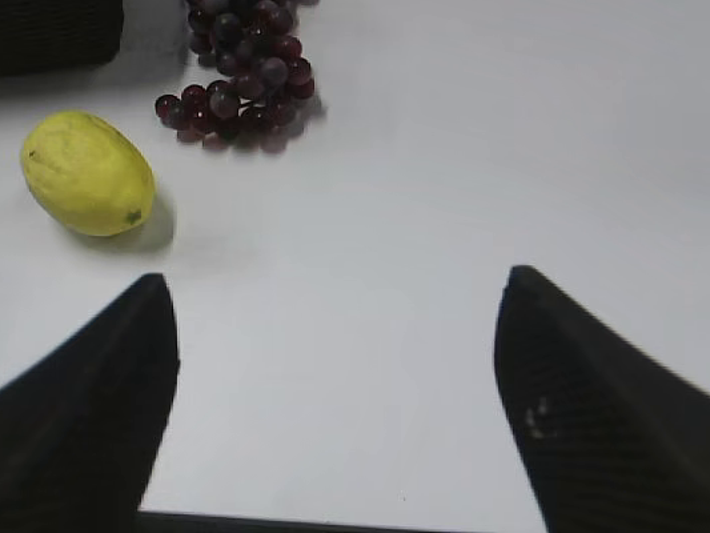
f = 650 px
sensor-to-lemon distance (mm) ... 363
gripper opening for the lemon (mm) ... 82
